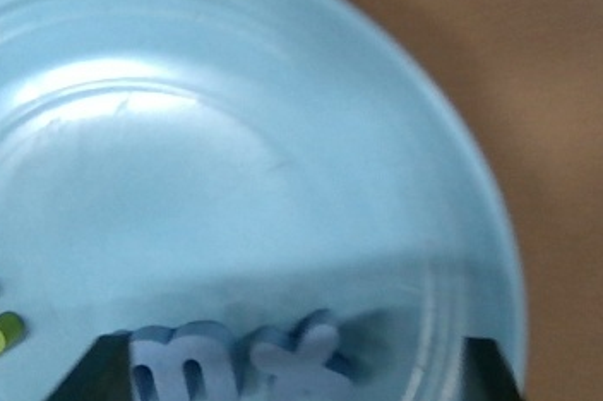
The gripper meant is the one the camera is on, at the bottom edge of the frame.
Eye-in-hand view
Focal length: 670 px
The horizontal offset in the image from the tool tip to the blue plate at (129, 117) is 2 inches left.
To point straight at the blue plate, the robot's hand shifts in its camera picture up.
